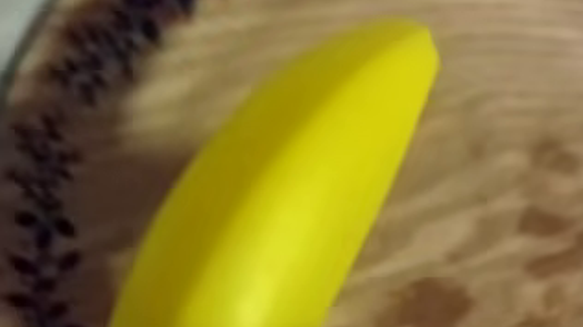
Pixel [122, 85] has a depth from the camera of 8.6 inches.
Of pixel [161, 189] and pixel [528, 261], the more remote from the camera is pixel [528, 261].
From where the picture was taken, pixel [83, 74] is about 8.4 inches away.
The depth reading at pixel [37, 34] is 8.1 inches.
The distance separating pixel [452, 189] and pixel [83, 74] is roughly 5.6 inches.
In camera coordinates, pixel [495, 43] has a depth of 10.4 inches.
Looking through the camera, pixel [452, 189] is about 10.5 inches away.
